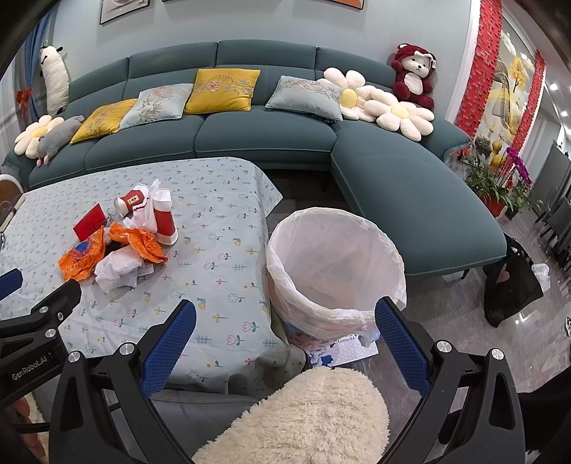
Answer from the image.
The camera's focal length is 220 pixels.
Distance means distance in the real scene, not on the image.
A straight line from the spot at pixel (261,381) to the spot at pixel (132,87) would be 73.4 inches long.
distance from the spot at pixel (374,185) to the spot at pixel (237,195) is roughly 19.3 inches
Checking the spot at pixel (237,195) against the spot at pixel (261,381), the farther from the camera turns out to be the spot at pixel (237,195).
Between the spot at pixel (374,185) and the spot at pixel (125,162), the more distant from the lens is the spot at pixel (125,162).
